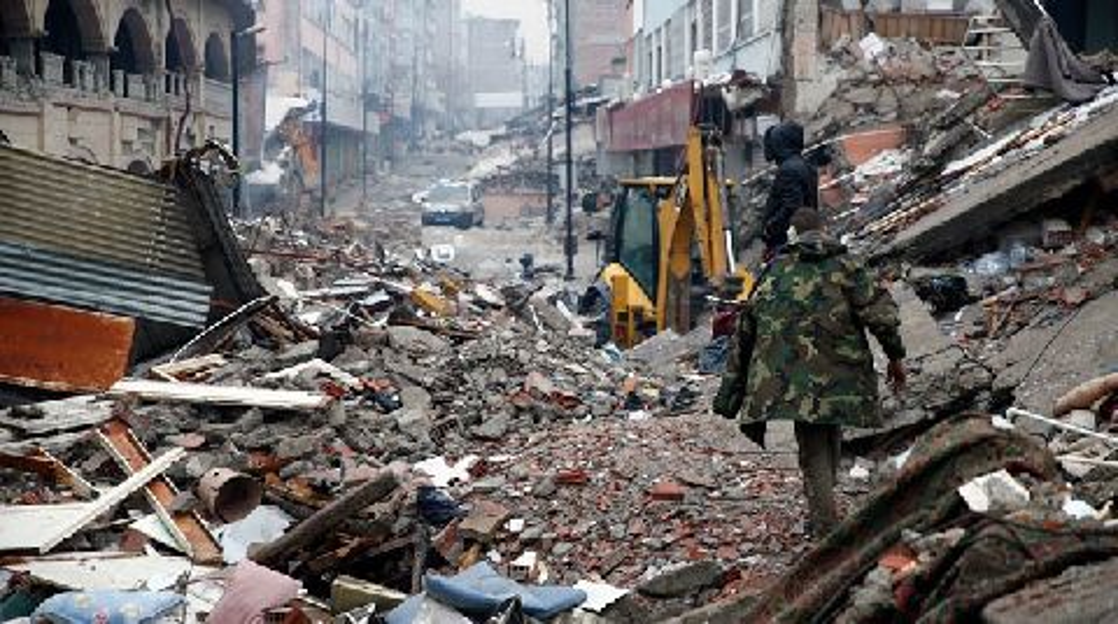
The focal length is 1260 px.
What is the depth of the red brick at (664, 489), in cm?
716.6
